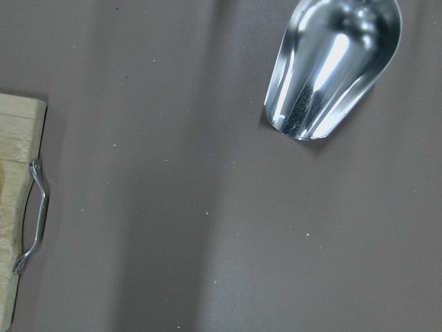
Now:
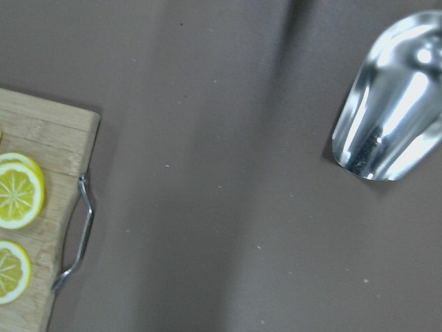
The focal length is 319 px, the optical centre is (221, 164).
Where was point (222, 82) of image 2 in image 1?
[160, 60]
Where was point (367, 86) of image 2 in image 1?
[292, 49]
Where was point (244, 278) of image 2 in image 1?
[196, 244]
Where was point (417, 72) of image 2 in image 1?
[339, 33]
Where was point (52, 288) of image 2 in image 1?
[14, 270]
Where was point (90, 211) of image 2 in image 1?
[44, 194]
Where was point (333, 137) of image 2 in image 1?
[265, 103]
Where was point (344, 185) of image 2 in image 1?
[282, 147]
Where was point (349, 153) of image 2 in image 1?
[283, 117]
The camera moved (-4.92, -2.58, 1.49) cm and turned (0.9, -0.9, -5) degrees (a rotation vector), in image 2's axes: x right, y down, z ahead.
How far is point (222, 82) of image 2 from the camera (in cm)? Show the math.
Same point in image 1: (160, 60)
Lens distortion: small
Without the rotation = (160, 60) rotated by (-0.9, 0.9, 5) degrees = (174, 61)
Disparity in x = 174 - 222 = -48 px
Pixels from centre = 174 - 221 = -47 px
Depth = (focal length × move right - pixels from centre × move ahead) / disparity = (319 × (-4.92) - (-47) × 1.49) / (-48) = (-1569.48 - (-70.03)) / (-48) = -1499.45 / (-48) = 31.2 cm
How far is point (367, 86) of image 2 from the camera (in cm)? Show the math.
Same point in image 1: (292, 49)
Lens distortion: small
Without the rotation = (292, 49) rotated by (-0.9, 0.9, 5) degrees = (306, 61)
Disparity in x = 306 - 367 = -61 px
Pixels from centre = 306 - 221 = 85 px
Depth = (focal length × move right - pixels from centre × move ahead) / disparity = (319 × (-4.92) - 85 × 1.49) / (-61) = (-1569.48 - 126.65) / (-61) = -1696.13 / (-61) = 27.8 cm
